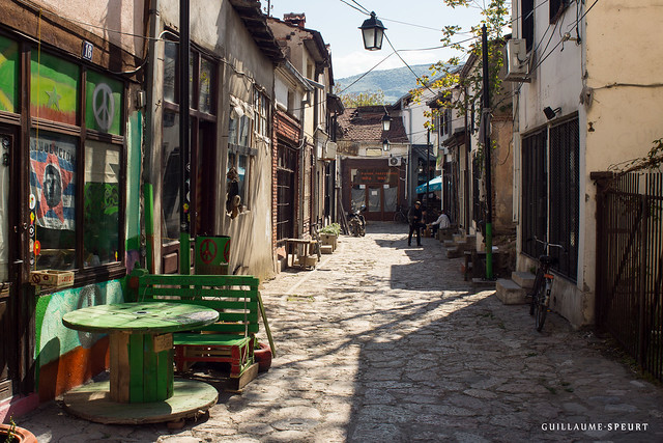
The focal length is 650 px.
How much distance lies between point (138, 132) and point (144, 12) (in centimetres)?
126

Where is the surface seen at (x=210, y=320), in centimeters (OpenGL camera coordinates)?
(-96, -78, -519)

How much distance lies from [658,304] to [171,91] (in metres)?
5.89

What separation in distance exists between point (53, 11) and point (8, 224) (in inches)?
67.2

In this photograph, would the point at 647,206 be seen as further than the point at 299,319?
No

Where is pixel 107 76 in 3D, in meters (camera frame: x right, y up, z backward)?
(-2.08, 1.34, -6.03)

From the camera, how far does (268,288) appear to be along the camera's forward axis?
12.4 m

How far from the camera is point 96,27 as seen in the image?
576cm

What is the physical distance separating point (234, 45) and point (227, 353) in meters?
6.09

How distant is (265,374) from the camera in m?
6.54

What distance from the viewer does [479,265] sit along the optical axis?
44.4 feet

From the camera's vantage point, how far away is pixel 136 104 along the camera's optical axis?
6535 mm

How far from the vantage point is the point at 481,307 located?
10570mm

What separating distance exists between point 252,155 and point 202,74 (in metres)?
2.91

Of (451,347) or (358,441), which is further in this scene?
(451,347)

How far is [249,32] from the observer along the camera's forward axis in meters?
11.3

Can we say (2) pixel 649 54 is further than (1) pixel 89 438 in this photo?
Yes

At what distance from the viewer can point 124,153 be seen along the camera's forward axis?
20.9 feet

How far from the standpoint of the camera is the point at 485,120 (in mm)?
12992

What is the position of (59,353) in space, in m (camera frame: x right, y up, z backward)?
(-2.23, -1.08, -5.35)

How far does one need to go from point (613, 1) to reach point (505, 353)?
4570 millimetres

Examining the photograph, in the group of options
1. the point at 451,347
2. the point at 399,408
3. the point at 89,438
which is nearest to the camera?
the point at 89,438

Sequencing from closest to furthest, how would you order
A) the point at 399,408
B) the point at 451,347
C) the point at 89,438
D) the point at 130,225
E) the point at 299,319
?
the point at 89,438 < the point at 399,408 < the point at 130,225 < the point at 451,347 < the point at 299,319
